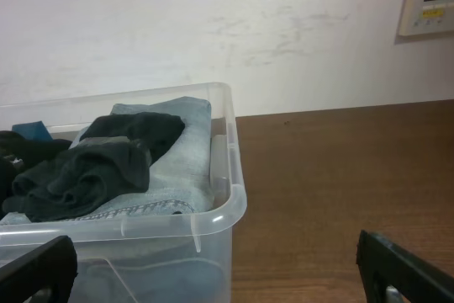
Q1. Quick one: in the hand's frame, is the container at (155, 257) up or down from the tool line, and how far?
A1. down: 8.0 cm

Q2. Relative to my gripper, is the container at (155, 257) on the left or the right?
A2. left

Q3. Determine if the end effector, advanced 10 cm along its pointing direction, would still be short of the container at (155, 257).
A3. nope

